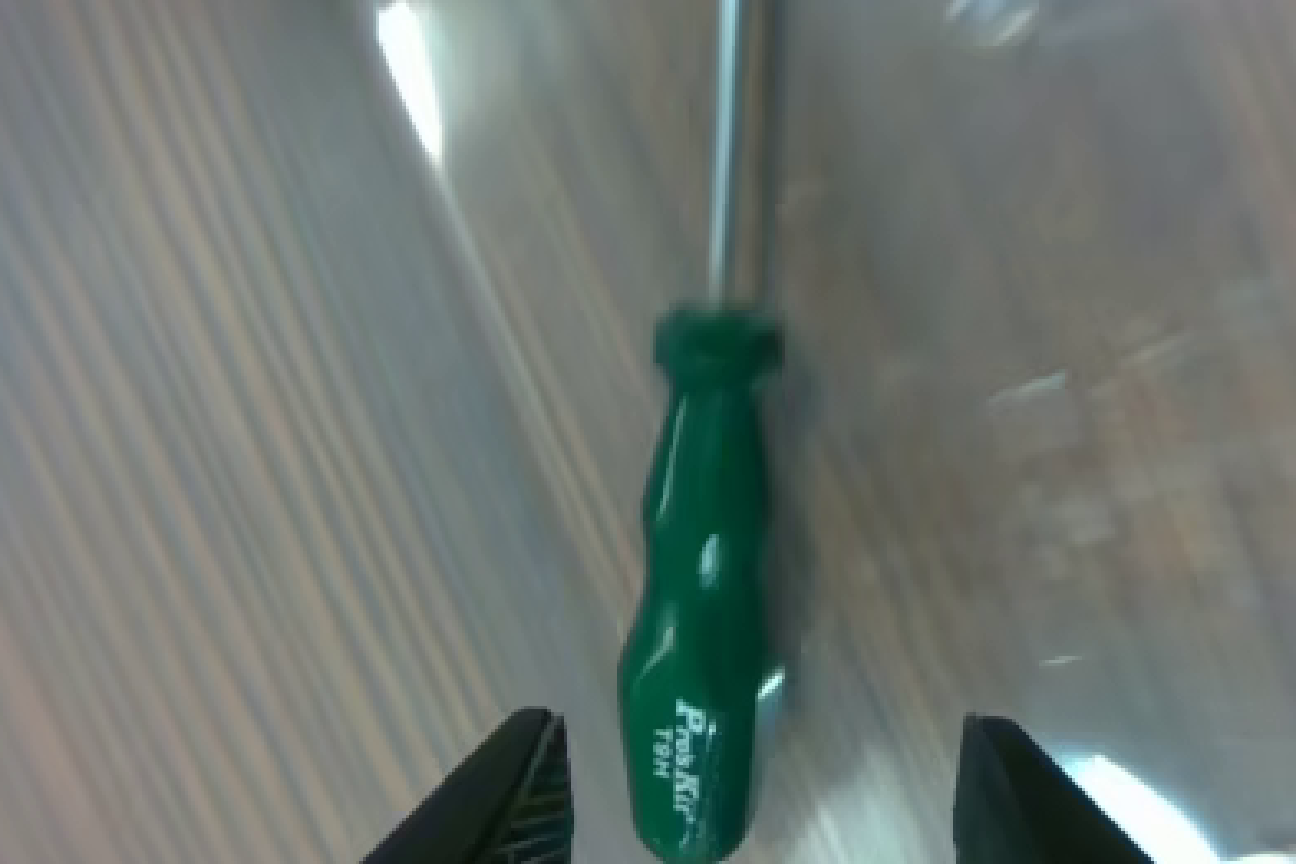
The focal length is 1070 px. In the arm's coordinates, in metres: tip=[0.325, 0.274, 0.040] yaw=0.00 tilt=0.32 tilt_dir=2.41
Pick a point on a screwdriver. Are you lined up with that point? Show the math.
Screwdriver: at (697, 634)
Going straight down, the gripper lands at: (857, 555)
Offset right in the image: about -0.016 m
Offset up in the image: about -0.005 m
Image right, in the arm's axes = (cos(yaw), sin(yaw)) = (cos(0.00), sin(0.00)) = (1.000, 0.000)
Image up, in the arm's axes = (-sin(yaw), cos(yaw)) = (0.000, 1.000)
Move = offset right * image right + offset up * image up = -0.016 * (1.000, 0.000) + (-0.005) * (0.000, 1.000) = (-0.016, -0.005) m
Goal = tip + move = (0.325, 0.274) + (-0.016, -0.005) = (0.309, 0.269) m
Length of the move = sqrt((-0.016)^2 + (-0.005)^2) = 0.017 m
Lined up (within 0.02 m)? 0.017 < 0.02, so yes
